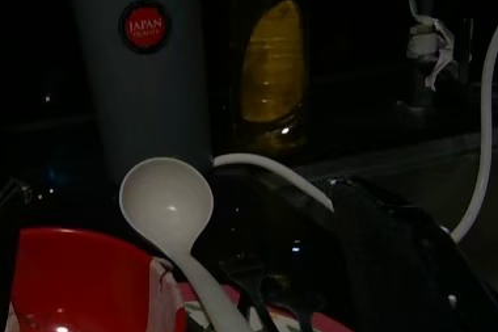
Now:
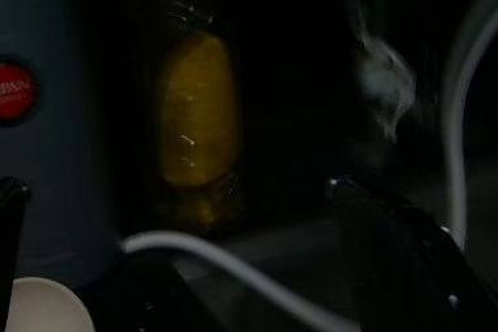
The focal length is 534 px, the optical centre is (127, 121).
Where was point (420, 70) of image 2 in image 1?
[458, 34]
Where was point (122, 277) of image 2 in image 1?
[213, 181]
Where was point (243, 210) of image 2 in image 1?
[304, 143]
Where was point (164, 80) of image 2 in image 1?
[248, 33]
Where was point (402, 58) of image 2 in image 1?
[444, 25]
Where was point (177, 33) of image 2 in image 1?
out of view
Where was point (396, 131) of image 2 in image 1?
[435, 83]
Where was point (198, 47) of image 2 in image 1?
[275, 8]
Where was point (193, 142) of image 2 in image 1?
[267, 84]
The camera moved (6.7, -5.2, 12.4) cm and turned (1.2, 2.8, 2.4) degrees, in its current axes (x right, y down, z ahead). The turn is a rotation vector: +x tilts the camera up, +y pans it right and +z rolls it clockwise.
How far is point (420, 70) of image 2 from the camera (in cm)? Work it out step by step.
Match in image 1: (458, 34)
Lens distortion: small
With the camera's turn undone = (458, 34) rotated by (-1.2, -2.8, -2.4) degrees = (418, 35)
Parallax in y = 35 - 70 = -35 px
Pixels from centre = 35 - 121 = -86 px
Depth = (focal length * move down - pixels from centre * move ahead) / parallax = (534 * (-5.2) - (-86) * 12.4) / (-35) = (-2776.8 - (-1066.4)) / (-35) = -1710.4 / (-35) = 48.9 cm
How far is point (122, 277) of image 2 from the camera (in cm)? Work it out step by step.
Match in image 1: (213, 181)
Lens distortion: small
With the camera's turn undone = (213, 181) rotated by (-1.2, -2.8, -2.4) degrees = (189, 189)
Parallax in y = 189 - 277 = -88 px
Pixels from centre = 189 - 121 = 68 px
Depth = (focal length * move down - pixels from centre * move ahead) / parallax = (534 * (-5.2) - 68 * 12.4) / (-88) = (-2776.8 - 843.2) / (-88) = -3620 / (-88) = 41.1 cm
